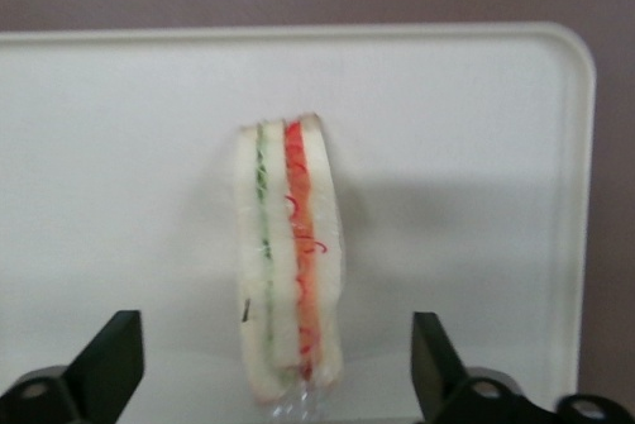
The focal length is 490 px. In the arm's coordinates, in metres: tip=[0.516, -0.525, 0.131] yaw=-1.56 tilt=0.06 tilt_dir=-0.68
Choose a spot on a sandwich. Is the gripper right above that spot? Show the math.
Sandwich: pixel (285, 261)
Where the gripper would land: (284, 265)
Offset right in the picture ≈ 0.000 m
Offset up in the picture ≈ 0.001 m
Picture right, in the arm's axes = (cos(yaw), sin(yaw)) = (cos(-1.56), sin(-1.56)) = (0.011, -1.000)
Picture up, in the arm's axes = (-sin(yaw), cos(yaw)) = (1.000, 0.011)
Move = offset right × picture right + offset up × picture up = 0.000 × (0.011, -1.000) + 0.001 × (1.000, 0.011) = (0.001, 0.000) m
Goal = tip + move = (0.516, -0.525) + (0.001, 0.000) = (0.517, -0.525) m
Distance to move = √(0.001² + 0.000²) = 0.001 m
Lined up (within 0.02 m)? 0.001 < 0.02, so yes
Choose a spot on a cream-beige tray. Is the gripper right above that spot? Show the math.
Cream-beige tray: pixel (73, 184)
Where the gripper would land: (284, 265)
Offset right in the picture ≈ -0.124 m
Offset up in the picture ≈ 0.028 m
Picture right, in the arm's axes = (cos(yaw), sin(yaw)) = (cos(-1.56), sin(-1.56)) = (0.011, -1.000)
Picture up, in the arm's axes = (-sin(yaw), cos(yaw)) = (1.000, 0.011)
Move = offset right × picture right + offset up × picture up = -0.124 × (0.011, -1.000) + 0.028 × (1.000, 0.011) = (0.027, 0.124) m
Goal = tip + move = (0.516, -0.525) + (0.027, 0.124) = (0.543, -0.401) m
Distance to move = √(0.027² + 0.124²) = 0.127 m
Lined up (within 0.02 m)? 0.127 ≥ 0.02, so no
